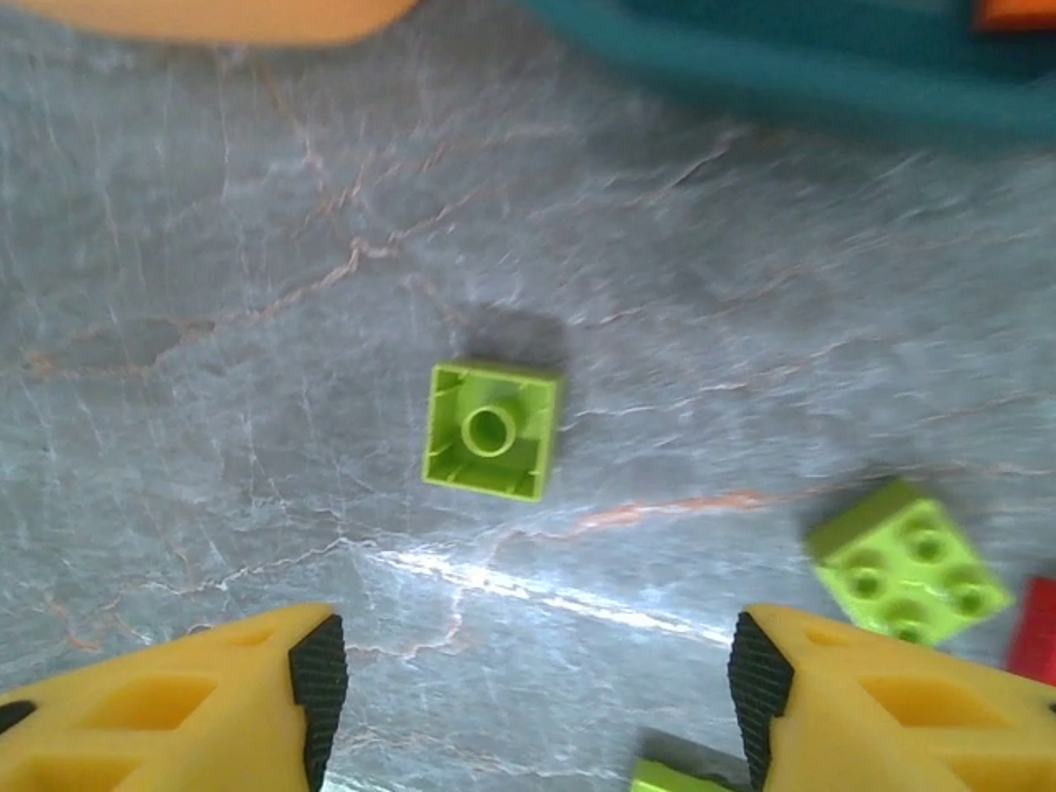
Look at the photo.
Tell me how far into the scene the four-stud yellow-green lego @ (906, 560) sits, measured from the camera.
(A) 2.7 in
(B) 6.0 in
(C) 13.1 in
(D) 28.8 in
B
Would you mind estimating how wide the four-stud yellow-green lego @ (906, 560) is?
(A) 0.6 in
(B) 1.3 in
B
how far apart the square yellow-green lego @ (490, 429) and the four-stud yellow-green lego @ (906, 560)
(A) 6.0 in
(B) 2.0 in
(C) 2.9 in
(D) 4.2 in
D
